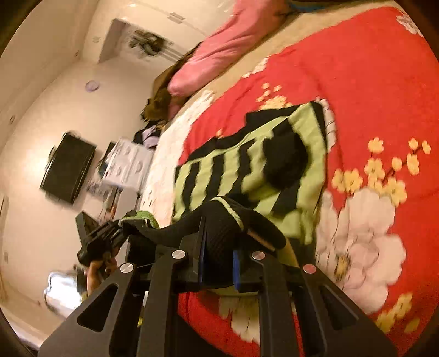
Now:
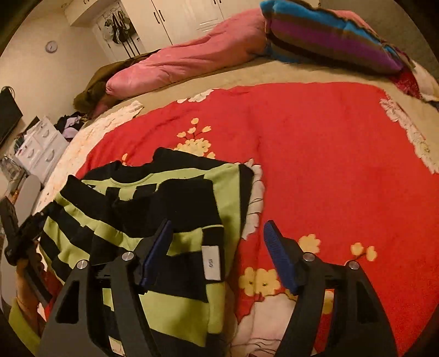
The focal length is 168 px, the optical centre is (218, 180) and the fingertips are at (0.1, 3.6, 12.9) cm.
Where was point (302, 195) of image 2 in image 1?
[361, 110]
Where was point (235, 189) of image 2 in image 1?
[313, 119]
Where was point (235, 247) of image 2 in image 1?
[324, 159]
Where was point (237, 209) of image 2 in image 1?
[318, 132]
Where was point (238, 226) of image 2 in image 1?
[322, 144]
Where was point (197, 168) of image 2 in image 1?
[281, 116]
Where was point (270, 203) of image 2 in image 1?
[340, 122]
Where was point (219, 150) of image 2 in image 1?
[293, 99]
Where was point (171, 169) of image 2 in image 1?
[262, 124]
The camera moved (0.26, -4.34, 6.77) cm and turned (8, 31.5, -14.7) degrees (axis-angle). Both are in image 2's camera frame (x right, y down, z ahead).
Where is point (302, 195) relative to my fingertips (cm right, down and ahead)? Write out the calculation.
Same point in image 1: (361, 110)
Lens distortion: too large to triangulate
Depth by eye ~ 17.3 cm
Right of the camera ~ 9.5 cm
Down from the camera ~ 1.7 cm
From the fingertips = (right, down, depth) - fingertips = (9.5, 1.7, 17.3) - (0.1, 3.6, 12.9) = (9.4, -1.9, 4.4) cm
Between the fingers? no
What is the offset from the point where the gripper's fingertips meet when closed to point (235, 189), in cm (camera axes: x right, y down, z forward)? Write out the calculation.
Same point in image 1: (313, 119)
Lens distortion: too large to triangulate
Depth by eye ~ 18.7 cm
Right of the camera = (x - centre x) * depth / focal length = (235 - 218) * 18.7 / 168 = 1.9 cm
Down from the camera = (y - centre y) * depth / focal length = (189 - 180) * 18.7 / 168 = 1.0 cm
From the fingertips = (right, down, depth) - fingertips = (1.9, 1.0, 18.7) - (0.1, 3.6, 12.9) = (1.8, -2.6, 5.8) cm
Between the fingers? no
